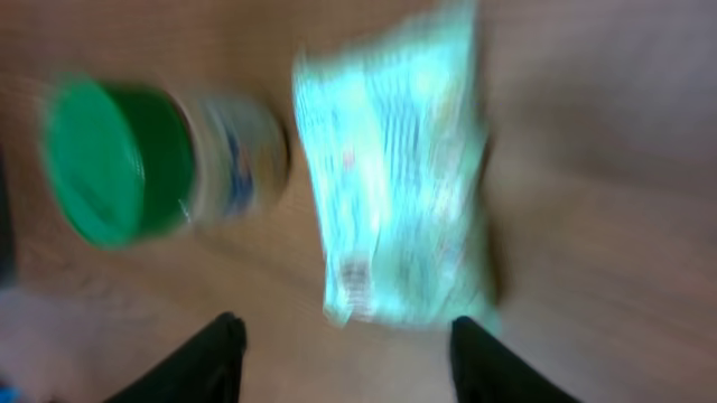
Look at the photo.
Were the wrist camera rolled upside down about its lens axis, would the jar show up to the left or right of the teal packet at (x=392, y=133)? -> right
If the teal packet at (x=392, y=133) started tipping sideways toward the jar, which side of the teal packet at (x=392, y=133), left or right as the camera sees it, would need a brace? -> left
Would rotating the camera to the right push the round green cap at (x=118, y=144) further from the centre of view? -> yes
